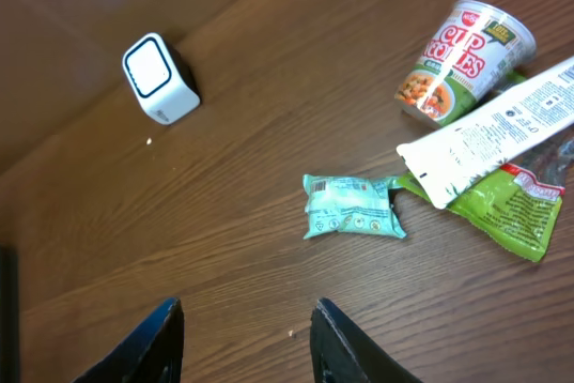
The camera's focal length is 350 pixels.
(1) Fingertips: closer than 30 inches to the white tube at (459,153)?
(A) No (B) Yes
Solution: (B)
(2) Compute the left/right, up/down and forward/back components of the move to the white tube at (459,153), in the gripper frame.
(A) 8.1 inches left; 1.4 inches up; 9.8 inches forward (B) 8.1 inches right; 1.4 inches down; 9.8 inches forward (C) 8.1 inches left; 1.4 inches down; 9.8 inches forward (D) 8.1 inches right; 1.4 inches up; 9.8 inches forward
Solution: (B)
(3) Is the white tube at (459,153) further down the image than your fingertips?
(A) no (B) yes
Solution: (A)
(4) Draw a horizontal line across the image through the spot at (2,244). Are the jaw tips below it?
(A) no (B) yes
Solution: (B)
